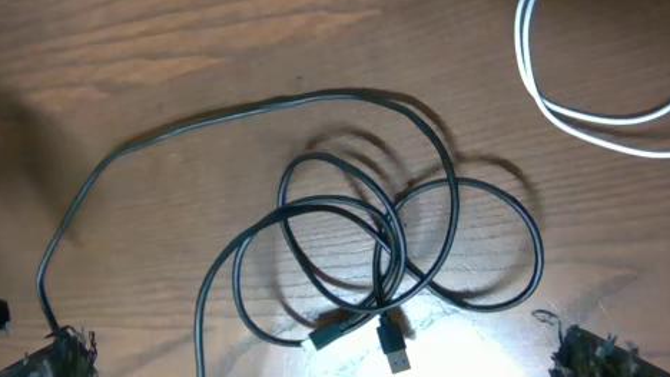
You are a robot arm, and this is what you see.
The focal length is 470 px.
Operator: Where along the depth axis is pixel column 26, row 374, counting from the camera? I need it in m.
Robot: Pixel column 26, row 374 sits about 0.072 m away.
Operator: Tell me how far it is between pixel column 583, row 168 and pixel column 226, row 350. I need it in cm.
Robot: About 26.2 cm apart.
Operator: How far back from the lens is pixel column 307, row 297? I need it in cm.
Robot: About 31.3 cm from the camera.
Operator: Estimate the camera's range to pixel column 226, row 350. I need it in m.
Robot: Maybe 0.331 m.
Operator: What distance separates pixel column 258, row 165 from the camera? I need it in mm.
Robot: Roughly 312 mm from the viewpoint.
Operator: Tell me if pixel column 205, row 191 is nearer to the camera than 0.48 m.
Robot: Yes.
